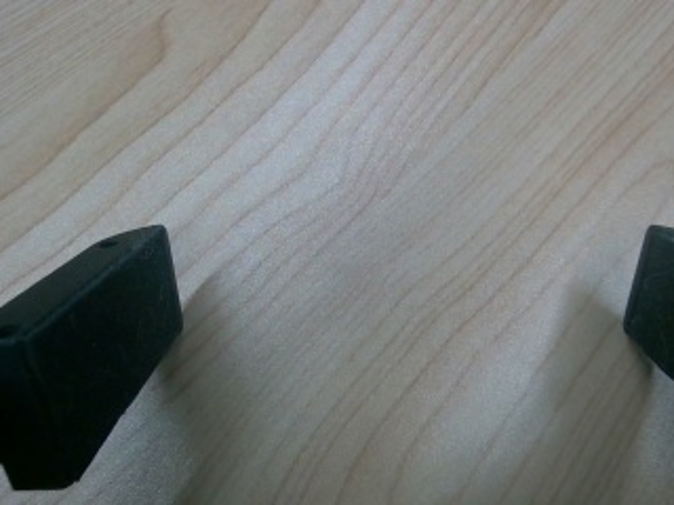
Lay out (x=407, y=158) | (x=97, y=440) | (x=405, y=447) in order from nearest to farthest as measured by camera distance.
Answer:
1. (x=97, y=440)
2. (x=405, y=447)
3. (x=407, y=158)

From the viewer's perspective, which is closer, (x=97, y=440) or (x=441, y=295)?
(x=97, y=440)

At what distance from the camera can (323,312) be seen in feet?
0.318

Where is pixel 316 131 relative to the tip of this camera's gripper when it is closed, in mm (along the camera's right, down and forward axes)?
(-23, -32, 4)

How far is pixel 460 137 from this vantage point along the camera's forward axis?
0.111 metres

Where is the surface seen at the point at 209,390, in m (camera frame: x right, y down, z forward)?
(-0.025, 0.027, 0.092)

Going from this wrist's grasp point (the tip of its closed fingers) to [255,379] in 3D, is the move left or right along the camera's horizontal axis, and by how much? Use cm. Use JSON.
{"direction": "left", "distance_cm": 3.4}

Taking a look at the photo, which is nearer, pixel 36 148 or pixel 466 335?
pixel 466 335

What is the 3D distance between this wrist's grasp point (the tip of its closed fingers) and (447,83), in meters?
0.048

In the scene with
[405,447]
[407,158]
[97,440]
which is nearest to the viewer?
[97,440]

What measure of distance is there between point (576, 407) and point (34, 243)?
12.1 centimetres

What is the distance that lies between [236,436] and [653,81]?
5.27 inches

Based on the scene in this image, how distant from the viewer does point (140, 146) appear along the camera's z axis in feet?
0.380

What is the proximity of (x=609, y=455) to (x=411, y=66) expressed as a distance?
101 millimetres

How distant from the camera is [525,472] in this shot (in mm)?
83

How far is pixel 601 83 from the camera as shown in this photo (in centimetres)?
11.5

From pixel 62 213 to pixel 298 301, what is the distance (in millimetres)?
59

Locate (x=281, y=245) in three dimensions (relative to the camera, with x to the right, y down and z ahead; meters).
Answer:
(-0.012, -0.002, 0.103)

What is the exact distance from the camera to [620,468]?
82 mm

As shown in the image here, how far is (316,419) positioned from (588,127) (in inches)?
3.75

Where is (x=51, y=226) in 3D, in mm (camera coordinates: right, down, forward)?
(-65, -6, 109)

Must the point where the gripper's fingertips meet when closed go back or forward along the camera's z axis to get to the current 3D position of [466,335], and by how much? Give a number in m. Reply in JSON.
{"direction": "back", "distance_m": 0.017}

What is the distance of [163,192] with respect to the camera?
0.110m

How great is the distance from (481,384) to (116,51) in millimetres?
126

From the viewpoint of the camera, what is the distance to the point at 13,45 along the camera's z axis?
5.15 inches

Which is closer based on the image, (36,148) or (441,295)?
(441,295)

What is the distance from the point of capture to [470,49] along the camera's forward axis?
0.400 ft
